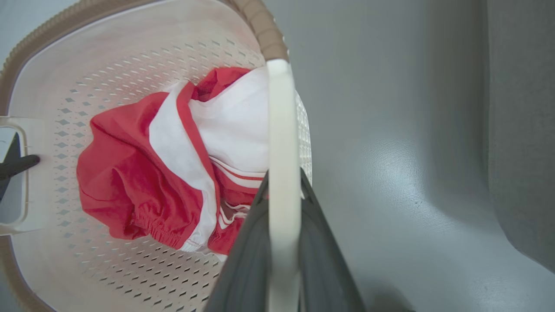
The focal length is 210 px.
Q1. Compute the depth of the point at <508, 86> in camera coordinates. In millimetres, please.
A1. 180 millimetres

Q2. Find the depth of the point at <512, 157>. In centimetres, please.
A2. 17.3 centimetres

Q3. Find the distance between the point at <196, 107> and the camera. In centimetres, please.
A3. 19.6 centimetres

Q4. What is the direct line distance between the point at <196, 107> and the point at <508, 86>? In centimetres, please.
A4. 28.5 centimetres

